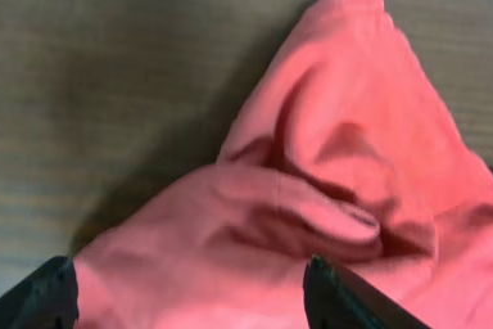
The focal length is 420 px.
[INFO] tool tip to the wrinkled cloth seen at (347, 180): 105 millimetres
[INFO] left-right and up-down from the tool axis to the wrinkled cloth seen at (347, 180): right by 66 millimetres, down by 24 millimetres
